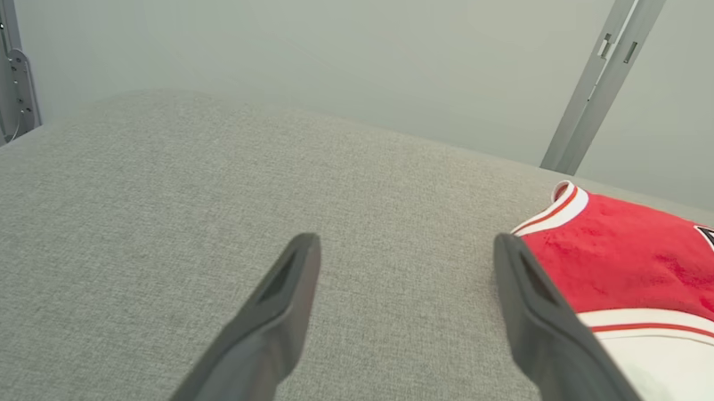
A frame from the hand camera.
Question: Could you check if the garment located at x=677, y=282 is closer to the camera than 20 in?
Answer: yep

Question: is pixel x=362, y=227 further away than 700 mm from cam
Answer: nope

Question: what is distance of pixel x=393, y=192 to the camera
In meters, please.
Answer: Roughly 0.359 m from the viewpoint.

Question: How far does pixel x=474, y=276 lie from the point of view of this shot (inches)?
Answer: Depth: 11.3 in.

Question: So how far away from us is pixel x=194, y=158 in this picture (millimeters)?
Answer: 355 mm, roughly.

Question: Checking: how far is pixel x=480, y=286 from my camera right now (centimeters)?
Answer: Roughly 27.8 cm from the viewpoint.

